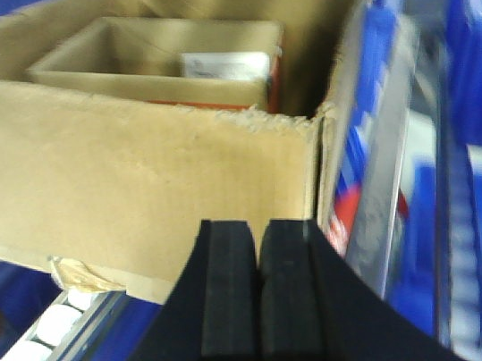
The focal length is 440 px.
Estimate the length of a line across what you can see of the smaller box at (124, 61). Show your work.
Real size ≈ 20.5 cm
Edges: (42, 59), (276, 65)
Apparent size = sqrt((276 - 42)^2 + (65 - 59)^2) = 234 px
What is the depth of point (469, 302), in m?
0.395
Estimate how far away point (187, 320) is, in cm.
7.7
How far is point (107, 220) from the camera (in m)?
0.296
